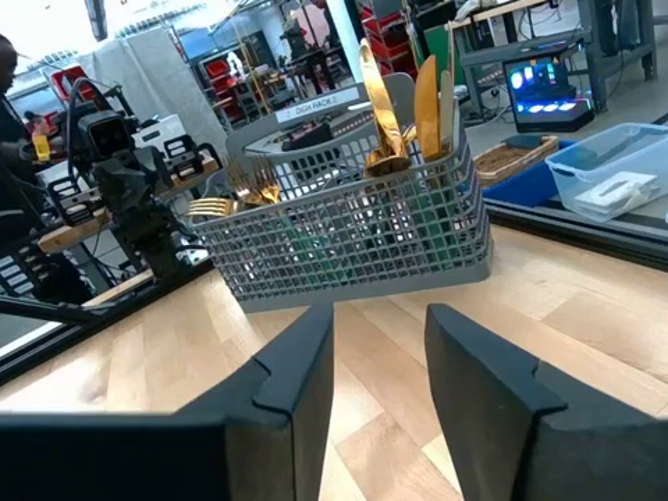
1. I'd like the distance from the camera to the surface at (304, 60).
About 462.0 cm.
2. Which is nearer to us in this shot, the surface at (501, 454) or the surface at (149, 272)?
The surface at (501, 454).
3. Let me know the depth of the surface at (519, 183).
About 234.4 cm.
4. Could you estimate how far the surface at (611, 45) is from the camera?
About 352.7 cm.
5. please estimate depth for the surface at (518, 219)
About 49.4 cm.
